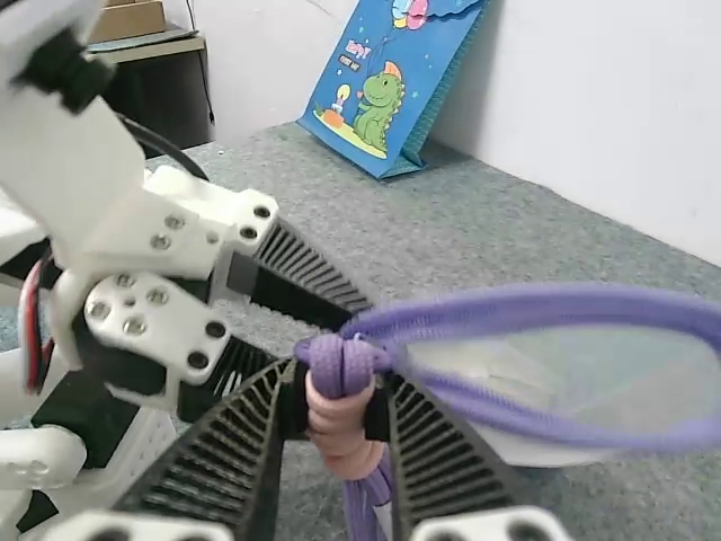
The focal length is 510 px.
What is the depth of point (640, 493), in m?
0.310
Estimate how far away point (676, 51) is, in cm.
46.2
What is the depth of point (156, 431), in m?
0.239
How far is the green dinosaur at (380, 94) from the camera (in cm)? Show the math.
Real size ≈ 10.3 cm
Edges: (366, 142), (391, 62)
Apparent size = √((391 - 366)² + (142 - 62)²) = 84 px
Distance from the camera = focal length · real size / apparent size = 510 · 10.3 / 84 = 62.5 cm
